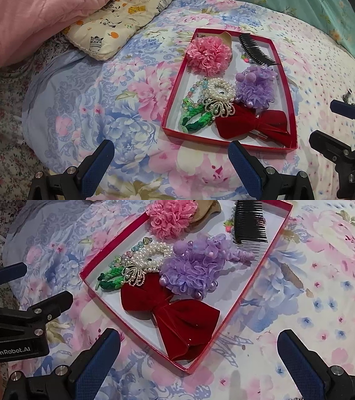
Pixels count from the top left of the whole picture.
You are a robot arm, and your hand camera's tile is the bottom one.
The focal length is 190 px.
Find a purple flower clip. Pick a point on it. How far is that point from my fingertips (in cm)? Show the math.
Where the fingertips would meet: at (199, 327), depth ≈ 12.9 cm
Purple flower clip: at (193, 267), depth ≈ 21.6 cm
Forward = object depth - fingertip depth = 21.6 - 12.9 = 8.7 cm
Right of the fingertips ≈ -0.5 cm
Down from the fingertips ≈ -4.6 cm
Distance = √(forward² + right² + down²) = √(8.7² + (-0.5)² + (-4.6)²) = 9.9 cm
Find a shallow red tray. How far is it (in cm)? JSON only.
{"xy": [267, 251], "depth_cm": 22.1}
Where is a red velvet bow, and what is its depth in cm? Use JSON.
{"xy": [175, 310], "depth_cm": 20.8}
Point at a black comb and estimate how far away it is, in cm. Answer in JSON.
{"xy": [250, 221], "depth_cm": 27.5}
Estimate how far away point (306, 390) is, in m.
0.069
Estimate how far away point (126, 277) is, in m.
0.241
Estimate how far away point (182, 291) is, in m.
0.209
